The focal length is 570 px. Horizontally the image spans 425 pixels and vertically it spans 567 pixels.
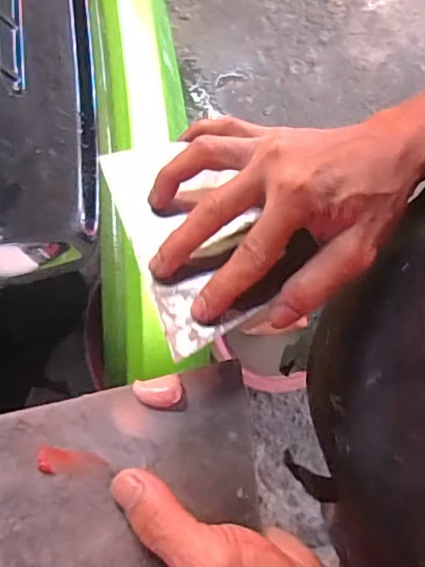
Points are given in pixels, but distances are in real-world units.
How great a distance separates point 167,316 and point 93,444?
0.07m

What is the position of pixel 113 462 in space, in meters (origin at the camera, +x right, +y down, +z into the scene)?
(-0.048, 0.087, 0.305)

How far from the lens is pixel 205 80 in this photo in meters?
1.48

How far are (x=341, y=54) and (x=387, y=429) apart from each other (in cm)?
136.8

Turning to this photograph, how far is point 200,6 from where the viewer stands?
1.53 metres

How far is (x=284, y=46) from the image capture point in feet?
4.87

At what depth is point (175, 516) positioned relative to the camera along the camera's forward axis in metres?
0.28

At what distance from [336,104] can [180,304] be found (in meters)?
1.25

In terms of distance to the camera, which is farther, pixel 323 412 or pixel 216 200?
pixel 323 412

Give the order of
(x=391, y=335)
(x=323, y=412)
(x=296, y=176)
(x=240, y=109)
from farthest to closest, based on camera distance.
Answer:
1. (x=240, y=109)
2. (x=323, y=412)
3. (x=391, y=335)
4. (x=296, y=176)

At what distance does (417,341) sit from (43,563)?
0.666 feet

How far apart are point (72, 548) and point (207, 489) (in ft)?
0.22

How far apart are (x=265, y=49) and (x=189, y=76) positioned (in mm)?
223

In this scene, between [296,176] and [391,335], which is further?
[391,335]

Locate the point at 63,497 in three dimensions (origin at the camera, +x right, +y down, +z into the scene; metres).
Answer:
(-0.069, 0.098, 0.292)

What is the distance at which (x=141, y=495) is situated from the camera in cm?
28.8

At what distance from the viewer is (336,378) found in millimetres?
373

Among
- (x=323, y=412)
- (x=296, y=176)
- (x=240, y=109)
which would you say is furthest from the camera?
(x=240, y=109)

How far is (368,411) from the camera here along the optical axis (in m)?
0.34

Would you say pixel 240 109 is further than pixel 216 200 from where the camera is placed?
Yes

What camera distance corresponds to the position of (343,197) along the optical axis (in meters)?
0.29

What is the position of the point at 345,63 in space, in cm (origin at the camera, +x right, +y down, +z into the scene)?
(36.1, -59.6, 145.0)

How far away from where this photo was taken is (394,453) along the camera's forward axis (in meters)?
0.31
